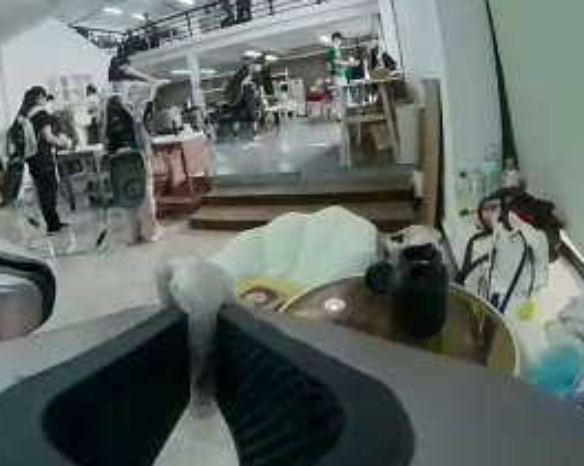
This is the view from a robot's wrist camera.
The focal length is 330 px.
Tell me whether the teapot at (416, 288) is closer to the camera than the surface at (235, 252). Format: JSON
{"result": true}
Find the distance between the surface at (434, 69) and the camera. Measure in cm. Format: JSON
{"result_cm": 175.3}
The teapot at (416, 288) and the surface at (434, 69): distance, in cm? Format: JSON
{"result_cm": 150.5}
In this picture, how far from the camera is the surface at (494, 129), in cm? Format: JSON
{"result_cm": 151.1}
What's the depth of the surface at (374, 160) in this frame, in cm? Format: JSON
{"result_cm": 327.7}
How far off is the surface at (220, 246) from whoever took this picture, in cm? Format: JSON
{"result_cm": 252.3}
